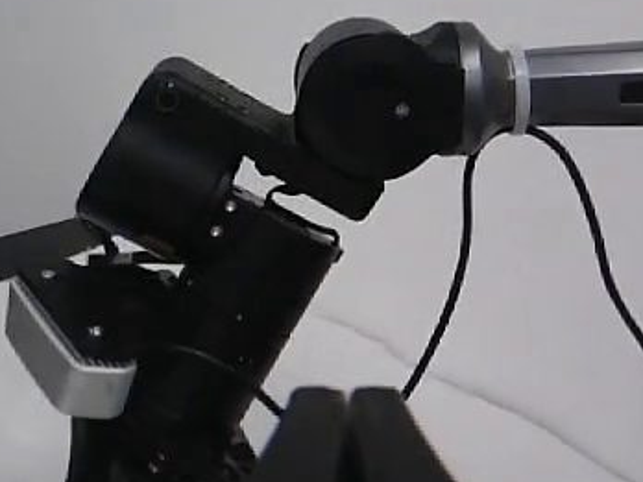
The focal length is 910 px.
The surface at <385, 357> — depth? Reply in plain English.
The camera is separated from the surface at <385, 357> by 88.1 cm.

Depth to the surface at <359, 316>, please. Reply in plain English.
Relative to the camera, the surface at <359, 316> sits at a depth of 91.4 cm.

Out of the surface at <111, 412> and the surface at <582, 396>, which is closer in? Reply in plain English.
Comparing the surface at <111, 412> with the surface at <582, 396>, the nearer to the camera is the surface at <111, 412>.

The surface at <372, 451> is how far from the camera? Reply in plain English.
The surface at <372, 451> sits 9.8 cm from the camera.

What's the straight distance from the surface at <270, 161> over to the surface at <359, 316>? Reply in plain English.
In the real scene, the surface at <270, 161> and the surface at <359, 316> are separated by 55.4 cm, point to point.

